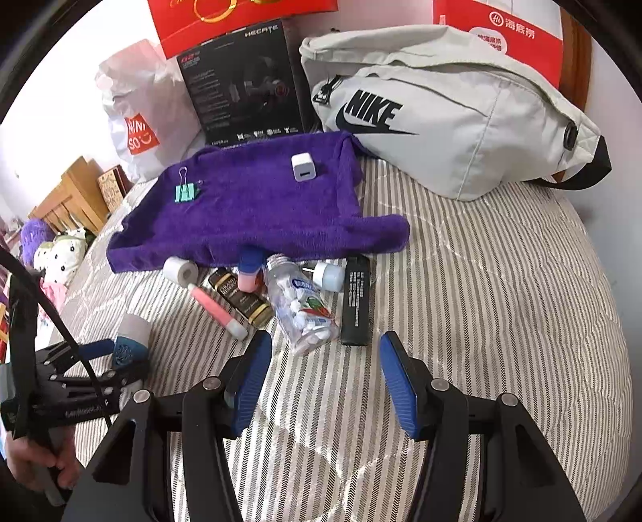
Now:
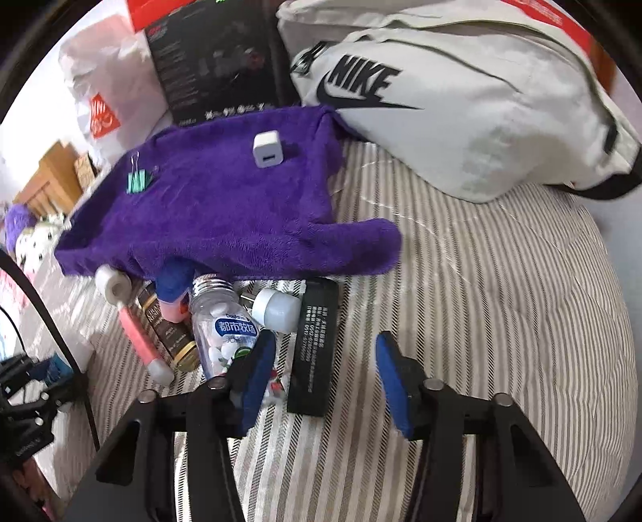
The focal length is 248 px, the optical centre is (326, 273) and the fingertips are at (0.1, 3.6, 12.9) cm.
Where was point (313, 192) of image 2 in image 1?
[348, 198]
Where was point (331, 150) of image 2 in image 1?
[353, 167]
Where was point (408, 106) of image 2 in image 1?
[409, 132]
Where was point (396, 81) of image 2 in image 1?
[399, 113]
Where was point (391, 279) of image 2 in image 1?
[404, 255]
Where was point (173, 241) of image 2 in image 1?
[245, 234]
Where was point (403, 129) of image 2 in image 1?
[406, 149]
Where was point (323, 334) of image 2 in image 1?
[362, 289]
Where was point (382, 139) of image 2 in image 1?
[391, 157]
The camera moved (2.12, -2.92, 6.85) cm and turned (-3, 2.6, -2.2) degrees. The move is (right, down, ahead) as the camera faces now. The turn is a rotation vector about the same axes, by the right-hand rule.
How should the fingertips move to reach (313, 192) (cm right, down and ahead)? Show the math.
Match in image 1: (348, 198)
Lens distortion: small
Without the rotation = (348, 198) rotated by (3, -2.6, 2.2) degrees = (340, 185)
Disparity in x = 340 - 313 = 27 px
Pixels from centre = 340 - 326 = 14 px
Depth = (focal length × move right - pixels from centre × move ahead) / disparity = (248 × 2.12 - 14 × 6.85) / 27 = (525.76 - 95.9) / 27 = 429.86 / 27 = 15.9 cm
Right of the camera ≈ -0.8 cm
Down from the camera ≈ -5.4 cm
Offset = (right, down, depth) - fingertips = (-0.8, -5.4, 15.9) - (0.1, 3.6, 12.9) = (-0.9, -9.0, 3.0) cm
Between the fingers? no
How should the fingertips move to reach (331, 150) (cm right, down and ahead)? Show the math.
Match in image 1: (353, 167)
Lens distortion: too large to triangulate
Estimated depth ≈ 19.7 cm
Right of the camera ≈ 0.5 cm
Down from the camera ≈ -10.7 cm
Offset = (right, down, depth) - fingertips = (0.5, -10.7, 19.7) - (0.1, 3.6, 12.9) = (0.4, -14.3, 6.8) cm
Between the fingers? no
